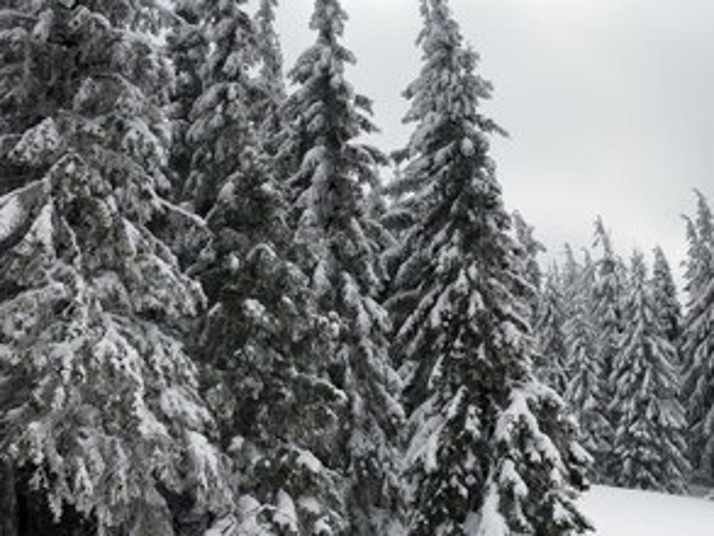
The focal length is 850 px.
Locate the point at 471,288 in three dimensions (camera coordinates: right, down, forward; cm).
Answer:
(283, 52, 2074)

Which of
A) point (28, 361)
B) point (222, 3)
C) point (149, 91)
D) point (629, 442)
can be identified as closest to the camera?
point (28, 361)

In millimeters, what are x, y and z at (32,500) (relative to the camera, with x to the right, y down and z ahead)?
(-5944, 4338, 17695)

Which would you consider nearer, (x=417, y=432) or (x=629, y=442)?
(x=417, y=432)

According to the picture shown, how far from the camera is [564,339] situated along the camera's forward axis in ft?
185

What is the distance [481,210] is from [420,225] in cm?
202

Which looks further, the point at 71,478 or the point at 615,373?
the point at 615,373

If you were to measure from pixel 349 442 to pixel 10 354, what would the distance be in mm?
8486

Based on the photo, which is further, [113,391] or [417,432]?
[417,432]

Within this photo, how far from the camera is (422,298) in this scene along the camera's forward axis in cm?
2228

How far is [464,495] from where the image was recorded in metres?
20.2

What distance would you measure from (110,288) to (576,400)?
39.0 metres

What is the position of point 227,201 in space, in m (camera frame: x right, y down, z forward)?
(-2.56, -1.39, 18.07)

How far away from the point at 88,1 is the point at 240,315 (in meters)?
6.47

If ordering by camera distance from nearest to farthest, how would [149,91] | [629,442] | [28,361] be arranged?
[28,361] → [149,91] → [629,442]

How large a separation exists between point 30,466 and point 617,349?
134 feet

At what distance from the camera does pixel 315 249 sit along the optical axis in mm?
20370

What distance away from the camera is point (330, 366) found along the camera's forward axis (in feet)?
67.5

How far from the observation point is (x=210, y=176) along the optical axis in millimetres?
19713

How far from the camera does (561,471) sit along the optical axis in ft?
64.6

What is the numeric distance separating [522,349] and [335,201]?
5.93 m

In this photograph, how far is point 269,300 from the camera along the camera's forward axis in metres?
18.0

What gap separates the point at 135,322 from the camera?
15528 millimetres
